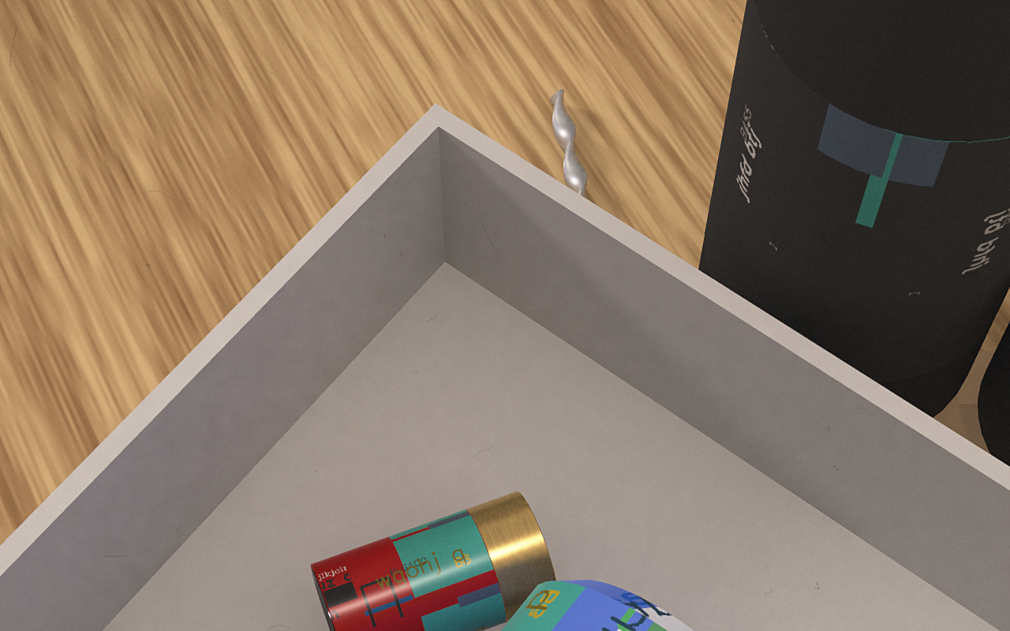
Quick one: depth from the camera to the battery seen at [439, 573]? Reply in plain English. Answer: Depth: 19.0 inches.
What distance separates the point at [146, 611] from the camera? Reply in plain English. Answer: Roughly 20.1 inches from the viewpoint.
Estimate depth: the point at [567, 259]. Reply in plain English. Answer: Maybe 20.3 inches.
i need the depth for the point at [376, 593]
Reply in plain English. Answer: 18.9 inches, roughly.
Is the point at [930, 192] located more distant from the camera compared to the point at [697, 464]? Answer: no
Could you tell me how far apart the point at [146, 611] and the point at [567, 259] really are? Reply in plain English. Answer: approx 6.1 inches
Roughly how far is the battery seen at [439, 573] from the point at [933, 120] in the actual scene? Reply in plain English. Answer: Close to 7.0 inches.
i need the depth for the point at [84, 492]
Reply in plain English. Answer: It's 17.8 inches away.
